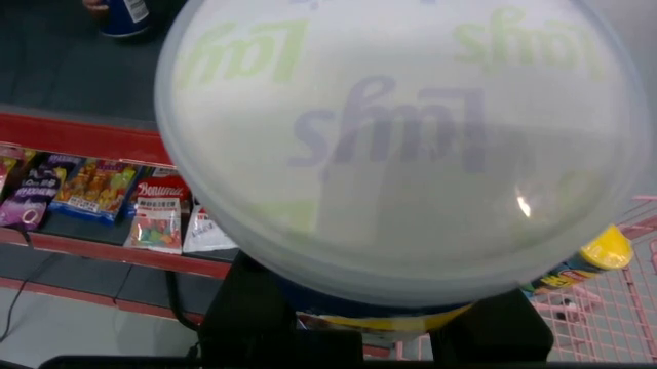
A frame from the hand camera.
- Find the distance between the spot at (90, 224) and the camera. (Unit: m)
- roughly 0.755 m
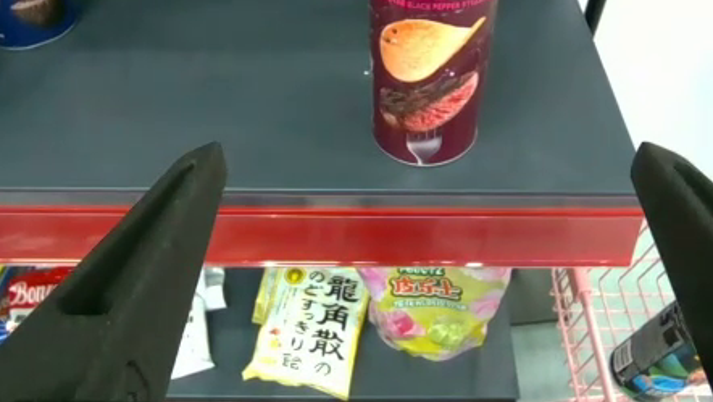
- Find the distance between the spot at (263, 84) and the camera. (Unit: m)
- roughly 0.370 m
